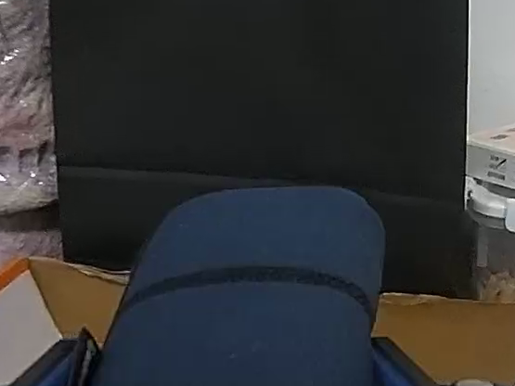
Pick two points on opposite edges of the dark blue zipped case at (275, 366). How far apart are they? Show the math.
Physical span ≈ 5.3 cm
Edge pixels: (95, 370), (374, 364)
Apparent span = √((374 − 95)² + (370 − 364)²) = 279 px
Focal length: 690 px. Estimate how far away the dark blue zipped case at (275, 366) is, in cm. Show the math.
Depth = focal length × physical span ÷ apparent span = 690 × 5.3 ÷ 279 = 13.1 cm
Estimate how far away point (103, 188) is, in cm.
43.4
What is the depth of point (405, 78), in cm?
34.2
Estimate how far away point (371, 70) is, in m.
0.35
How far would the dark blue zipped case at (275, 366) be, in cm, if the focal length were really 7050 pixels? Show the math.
Depth = focal length × physical span ÷ apparent span = 7050 × 5.3 ÷ 279 = 133.9 cm
